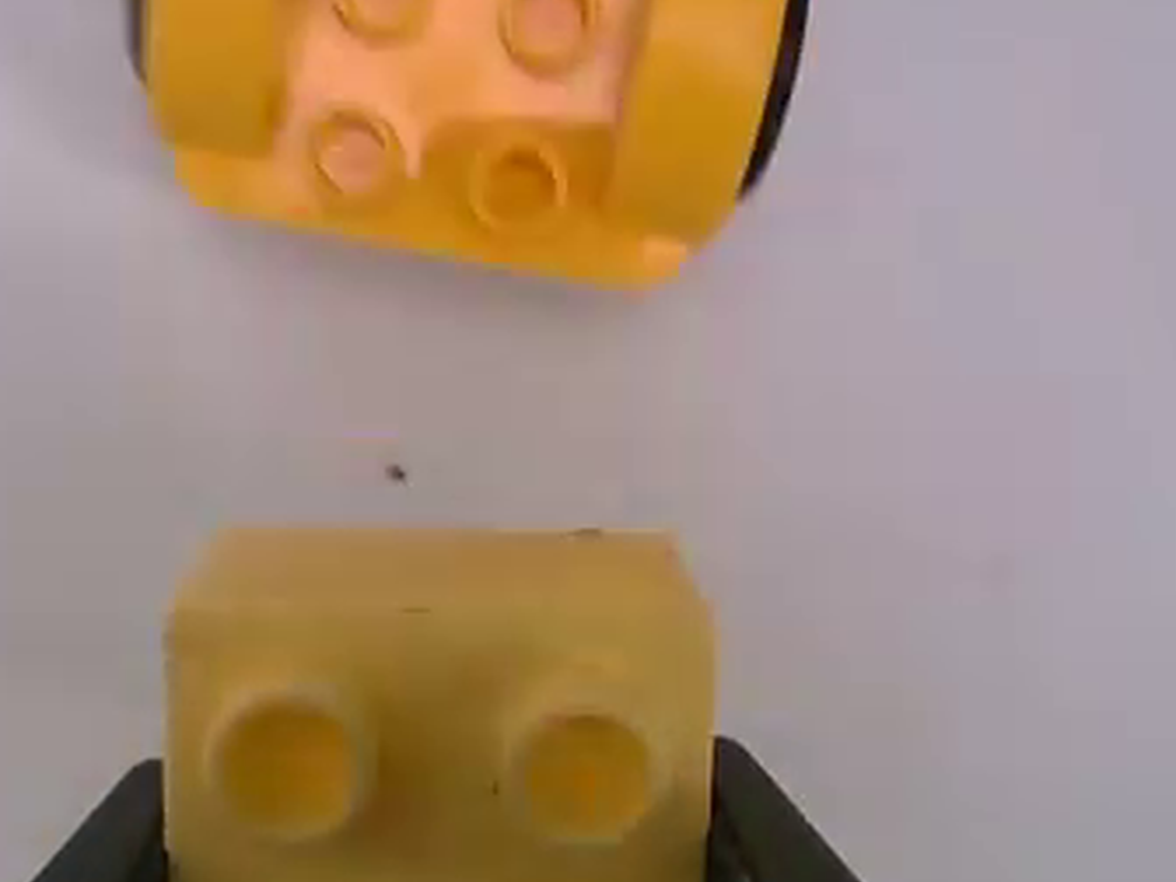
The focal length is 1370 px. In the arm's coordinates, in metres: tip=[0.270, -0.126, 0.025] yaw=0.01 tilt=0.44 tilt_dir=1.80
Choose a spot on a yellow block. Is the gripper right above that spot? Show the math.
Yellow block: at (442, 827)
Where the gripper would land: (436, 827)
Gap right in the picture ~ 0.002 m
Gap up in the picture ~ 0.007 m
Picture right, in the arm's axes = (cos(yaw), sin(yaw)) = (cos(0.01), sin(0.01)) = (1.000, 0.010)
Picture up, in the arm's axes = (-sin(yaw), cos(yaw)) = (-0.010, 1.000)
Move = gap right * picture right + gap up * picture up = 0.002 * (1.000, 0.010) + 0.007 * (-0.010, 1.000) = (0.002, 0.007) m
New position = tip + move = (0.270, -0.126) + (0.002, 0.007) = (0.272, -0.119) m
Length of the move = sqrt(0.002**2 + 0.007**2) = 0.007 m
Lined up (within 0.02 m)? 0.007 < 0.02, so yes
